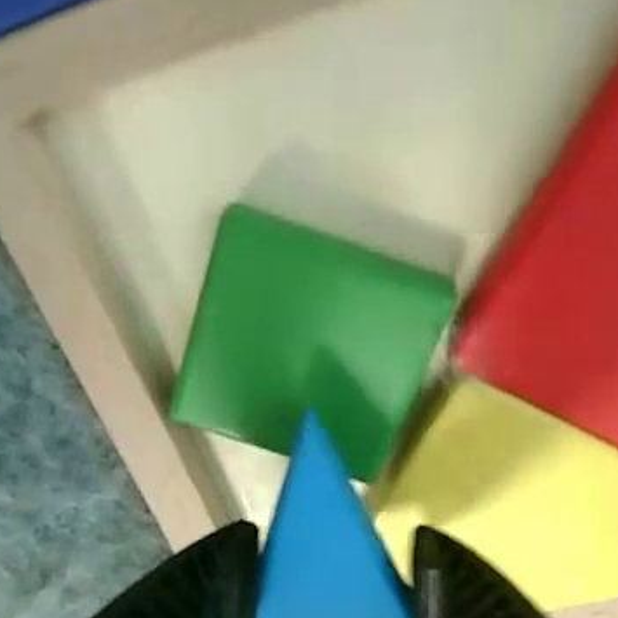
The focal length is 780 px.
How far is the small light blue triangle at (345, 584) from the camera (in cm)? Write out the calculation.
Real span ≈ 2.3 cm
Endpoints: (263, 558), (414, 606)
Span in the image = √((414 - 263)² + (606 - 558)²) = 158 px
Depth = focal length × real span / span in the image = 780 × 2.3 / 158 = 11.4 cm
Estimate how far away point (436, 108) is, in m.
0.108
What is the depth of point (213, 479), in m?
0.135
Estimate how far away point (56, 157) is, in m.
0.110
